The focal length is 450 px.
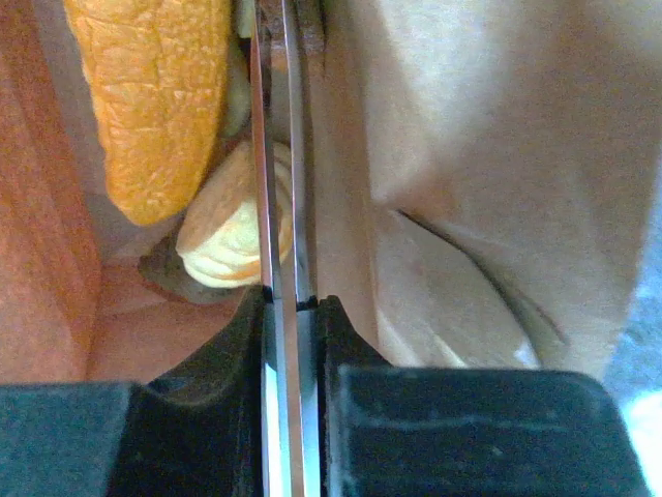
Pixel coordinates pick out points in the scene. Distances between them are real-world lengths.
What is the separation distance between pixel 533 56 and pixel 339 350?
0.300 ft

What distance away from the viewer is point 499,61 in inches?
4.99

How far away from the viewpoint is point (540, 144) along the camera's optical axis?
0.12m

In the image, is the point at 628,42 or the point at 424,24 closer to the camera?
the point at 628,42

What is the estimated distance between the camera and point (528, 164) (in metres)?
0.13

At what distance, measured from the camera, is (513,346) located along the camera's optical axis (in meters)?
0.14

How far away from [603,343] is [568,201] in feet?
0.13

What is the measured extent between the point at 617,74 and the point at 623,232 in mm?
37

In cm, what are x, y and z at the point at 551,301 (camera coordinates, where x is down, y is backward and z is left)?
(1.6, -13.4, -6.5)

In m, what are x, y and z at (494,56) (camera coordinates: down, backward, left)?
(-0.055, -0.128, -0.046)

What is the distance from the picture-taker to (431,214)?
0.17 m

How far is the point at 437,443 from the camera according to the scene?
0.102ft

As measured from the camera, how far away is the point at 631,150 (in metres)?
0.10

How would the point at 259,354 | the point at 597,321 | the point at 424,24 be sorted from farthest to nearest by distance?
the point at 424,24, the point at 597,321, the point at 259,354

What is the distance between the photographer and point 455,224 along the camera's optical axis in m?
0.16

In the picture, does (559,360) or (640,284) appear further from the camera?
(559,360)

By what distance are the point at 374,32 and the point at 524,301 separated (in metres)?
0.11
